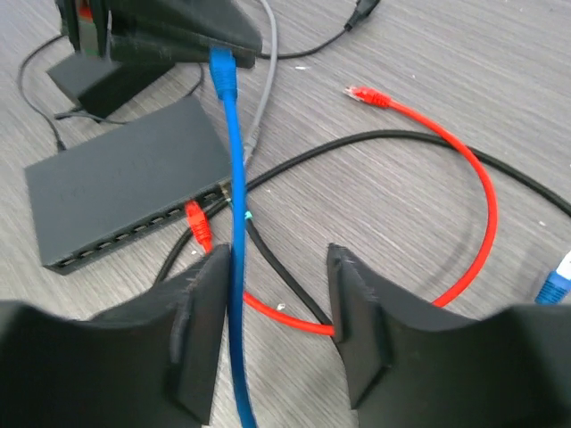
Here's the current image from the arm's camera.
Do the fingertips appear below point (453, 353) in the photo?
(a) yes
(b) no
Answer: b
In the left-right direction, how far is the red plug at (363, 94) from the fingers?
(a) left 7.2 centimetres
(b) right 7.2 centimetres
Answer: b
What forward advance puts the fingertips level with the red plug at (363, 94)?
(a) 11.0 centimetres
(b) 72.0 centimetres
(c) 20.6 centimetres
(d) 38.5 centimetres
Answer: c
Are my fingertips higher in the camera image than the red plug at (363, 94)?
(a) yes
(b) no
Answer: b
